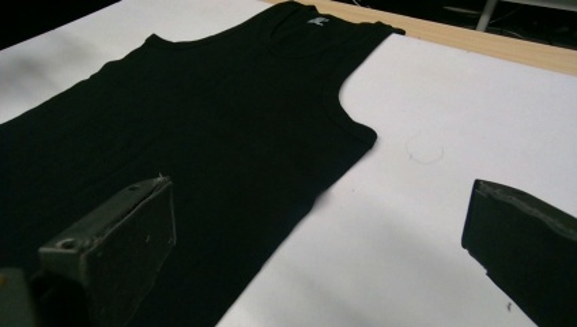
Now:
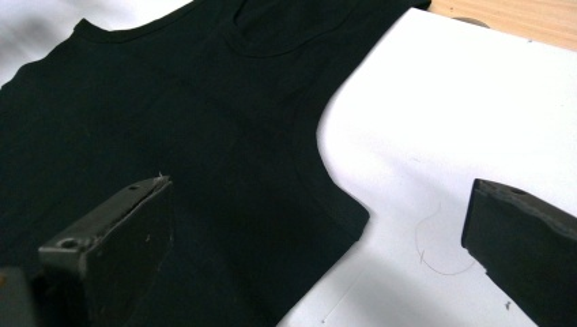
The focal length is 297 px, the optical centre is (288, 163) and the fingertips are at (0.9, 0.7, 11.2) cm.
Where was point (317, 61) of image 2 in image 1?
[333, 60]
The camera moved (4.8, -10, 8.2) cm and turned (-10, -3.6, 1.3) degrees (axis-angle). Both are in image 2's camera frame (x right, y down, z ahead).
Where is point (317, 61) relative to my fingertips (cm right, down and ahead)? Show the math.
In image 1: (333, 60)
Lens distortion: small
Without the rotation = (333, 60) rotated by (10, 3.6, -1.3) degrees = (354, -6)
Shift in y = -6 − 61 = -67 px
Pixels from centre = -6 − 163 = -169 px
Depth = (focal length × move down − pixels from centre × move ahead) ÷ shift = (297 × (-10) − (-169) × 8.2) ÷ (-67) = (-2970 − (-1385.8)) ÷ (-67) = -1584.2 ÷ (-67) = 23.6 cm
Right of the camera = (x − centre x) × depth ÷ focal length = (317 − 288) × 23.6 ÷ 297 = 2.3 cm
Down from the camera = (y − centre y) × depth ÷ focal length = (61 − 163) × 23.6 ÷ 297 = -8.1 cm
From the fingertips = (right, down, depth) − fingertips = (2.3, -8.1, 23.6) − (0.9, 0.7, 11.2) = (1.4, -8.8, 12.4) cm
Is that point where the fingertips would close? no
